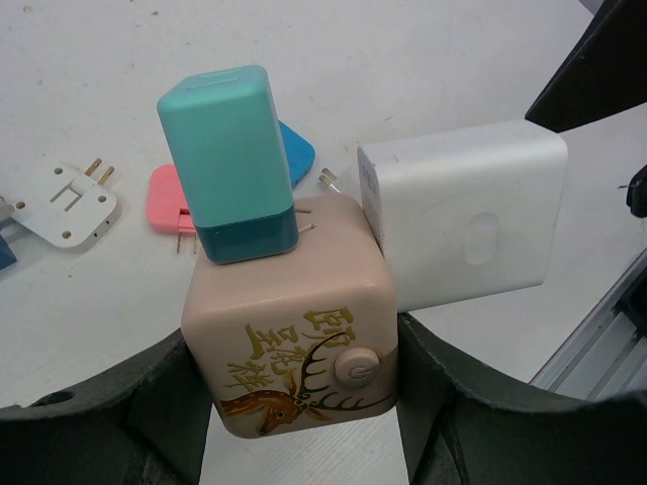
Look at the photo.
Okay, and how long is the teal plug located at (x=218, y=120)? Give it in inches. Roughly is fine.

I make the teal plug located at (x=218, y=120) about 2in.

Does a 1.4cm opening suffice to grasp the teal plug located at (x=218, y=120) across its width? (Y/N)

N

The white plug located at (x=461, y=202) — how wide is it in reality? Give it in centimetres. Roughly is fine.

5cm or so.

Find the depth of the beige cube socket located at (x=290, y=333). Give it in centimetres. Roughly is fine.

It's 10cm away.

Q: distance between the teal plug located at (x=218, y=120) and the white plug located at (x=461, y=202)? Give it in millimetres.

It comes to 67mm.

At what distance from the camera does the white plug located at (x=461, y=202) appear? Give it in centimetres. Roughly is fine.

The depth is 11cm.

